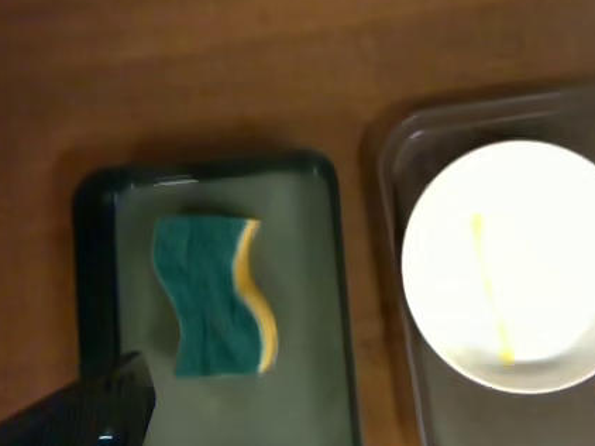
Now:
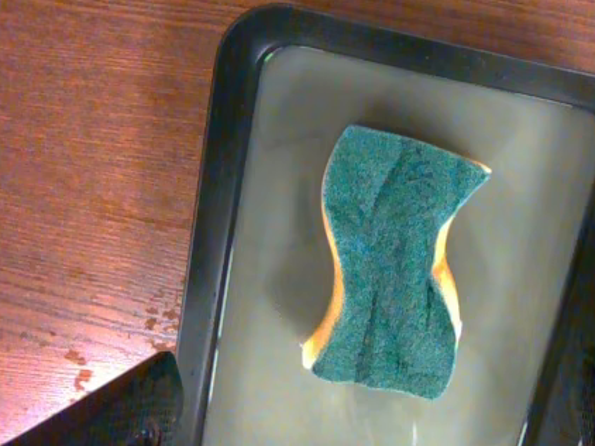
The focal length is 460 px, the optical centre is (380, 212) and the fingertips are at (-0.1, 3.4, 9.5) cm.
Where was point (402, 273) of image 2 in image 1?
[210, 298]
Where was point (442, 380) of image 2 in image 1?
[255, 358]
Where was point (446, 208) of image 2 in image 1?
[227, 252]
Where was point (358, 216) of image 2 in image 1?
[179, 272]
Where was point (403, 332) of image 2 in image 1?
[225, 334]
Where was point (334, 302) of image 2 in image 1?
[179, 329]
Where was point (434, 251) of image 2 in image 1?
[232, 280]
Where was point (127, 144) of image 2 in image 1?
[43, 274]
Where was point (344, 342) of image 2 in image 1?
[189, 352]
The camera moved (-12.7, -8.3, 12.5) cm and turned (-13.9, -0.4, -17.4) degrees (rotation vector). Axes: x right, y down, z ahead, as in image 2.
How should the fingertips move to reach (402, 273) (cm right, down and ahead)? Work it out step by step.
Match in image 1: (210, 298)
Lens distortion: small
Corrected for the turn = (210, 298) rotated by (13.9, 0.4, 17.4) degrees = (213, 133)
Parallax in x = 213 - 402 = -189 px
Pixels from centre = 213 - 380 = -167 px
Depth = (focal length * move right - pixels from centre * move ahead) / parallax = (460 * (-12.7) - (-167) * 12.5) / (-189) = (-5842 - (-2087.5)) / (-189) = -3754.5 / (-189) = 19.9 cm
Right of the camera = (x - centre x) * depth / focal length = (402 - 380) * 19.9 / 460 = 1.0 cm
Down from the camera = (y - centre y) * depth / focal length = (273 - 212) * 19.9 / 460 = 2.6 cm
From the fingertips = (right, down, depth) - fingertips = (1.0, 2.6, 19.9) - (-0.1, 3.4, 9.5) = (1.1, -0.8, 10.4) cm
Between the fingers? no
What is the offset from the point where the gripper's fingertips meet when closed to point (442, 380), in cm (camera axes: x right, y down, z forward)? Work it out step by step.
Match in image 1: (255, 358)
Lens distortion: small
Corrected for the turn = (255, 358) rotated by (13.9, 0.4, 17.4) degrees = (243, 202)
Parallax in x = 243 - 442 = -199 px
Pixels from centre = 243 - 380 = -137 px
Depth = (focal length * move right - pixels from centre * move ahead) / parallax = (460 * (-12.7) - (-137) * 12.5) / (-199) = (-5842 - (-1712.5)) / (-199) = -4129.5 / (-199) = 20.8 cm
Right of the camera = (x - centre x) * depth / focal length = (442 - 380) * 20.8 / 460 = 2.8 cm
Down from the camera = (y - centre y) * depth / focal length = (380 - 212) * 20.8 / 460 = 7.6 cm
From the fingertips = (right, down, depth) - fingertips = (2.8, 7.6, 20.8) - (-0.1, 3.4, 9.5) = (2.9, 4.2, 11.3) cm
Between the fingers? no
